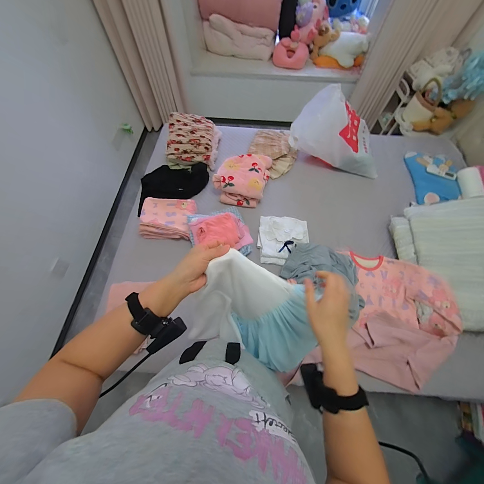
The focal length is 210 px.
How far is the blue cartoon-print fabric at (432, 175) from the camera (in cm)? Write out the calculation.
Edges: (405, 155), (460, 197)
Actual span ≈ 39.4 cm
Span in the image = √((460 − 405)² + (197 − 155)²) = 69 px
Depth = focal length × actual span / span in the image = 210 × 39.4 / 69 = 119.9 cm
